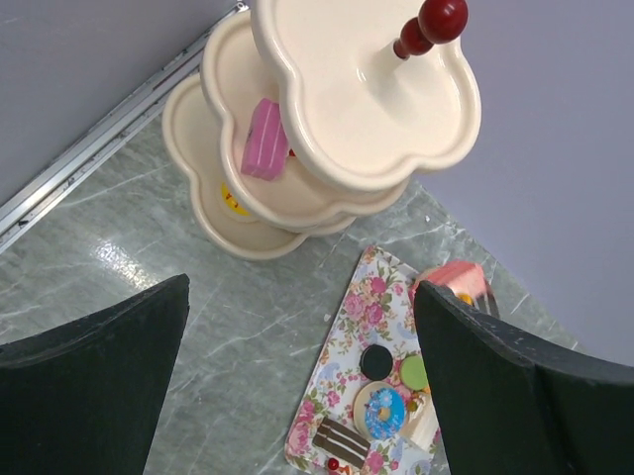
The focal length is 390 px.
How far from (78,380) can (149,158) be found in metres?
0.418

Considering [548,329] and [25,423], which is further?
[548,329]

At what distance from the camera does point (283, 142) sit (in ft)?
1.154

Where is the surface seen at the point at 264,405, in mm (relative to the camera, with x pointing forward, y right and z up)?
(457, -60, -196)

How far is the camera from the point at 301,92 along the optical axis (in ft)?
0.861

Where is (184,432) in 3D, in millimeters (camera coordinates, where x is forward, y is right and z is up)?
(416, -141, -209)

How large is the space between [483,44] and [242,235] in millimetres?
349

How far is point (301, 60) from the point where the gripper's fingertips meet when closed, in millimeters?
185

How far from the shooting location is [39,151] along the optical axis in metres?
0.393

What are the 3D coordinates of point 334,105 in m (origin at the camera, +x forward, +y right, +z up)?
(0.279, 0.013, 0.097)

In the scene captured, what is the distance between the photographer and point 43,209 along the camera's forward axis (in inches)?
15.88

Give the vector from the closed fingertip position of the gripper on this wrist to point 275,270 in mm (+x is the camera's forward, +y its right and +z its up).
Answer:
(344, -45, -21)

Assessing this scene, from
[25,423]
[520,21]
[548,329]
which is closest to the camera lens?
[25,423]

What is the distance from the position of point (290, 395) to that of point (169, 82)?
0.427 meters

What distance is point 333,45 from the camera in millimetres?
281

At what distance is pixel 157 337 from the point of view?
0.120m

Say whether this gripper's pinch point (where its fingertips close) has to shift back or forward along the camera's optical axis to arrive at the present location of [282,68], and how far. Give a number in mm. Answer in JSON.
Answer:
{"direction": "forward", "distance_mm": 108}

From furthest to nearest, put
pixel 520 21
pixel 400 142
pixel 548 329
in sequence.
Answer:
pixel 548 329
pixel 520 21
pixel 400 142

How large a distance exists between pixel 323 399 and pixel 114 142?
0.398 meters

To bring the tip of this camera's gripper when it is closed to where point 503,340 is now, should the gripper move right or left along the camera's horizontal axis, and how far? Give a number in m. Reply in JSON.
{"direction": "right", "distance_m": 0.048}

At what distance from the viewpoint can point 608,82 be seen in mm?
387

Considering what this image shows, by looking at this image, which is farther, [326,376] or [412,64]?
[326,376]

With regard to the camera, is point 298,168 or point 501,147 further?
point 501,147

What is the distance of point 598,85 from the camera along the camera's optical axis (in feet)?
1.288

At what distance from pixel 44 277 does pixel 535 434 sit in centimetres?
44.8

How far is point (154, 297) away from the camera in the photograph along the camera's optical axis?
0.119 metres

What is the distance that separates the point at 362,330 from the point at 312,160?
32.4cm
